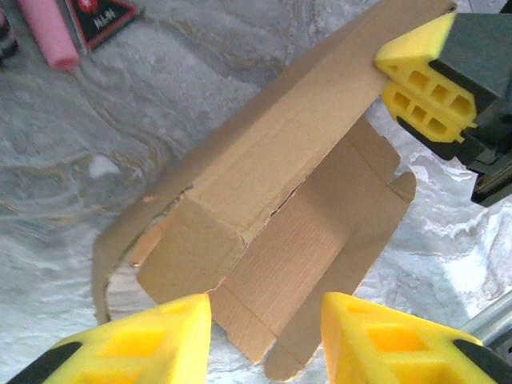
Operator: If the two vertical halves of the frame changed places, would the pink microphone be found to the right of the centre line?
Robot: Yes.
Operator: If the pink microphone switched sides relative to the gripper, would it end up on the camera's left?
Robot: No.
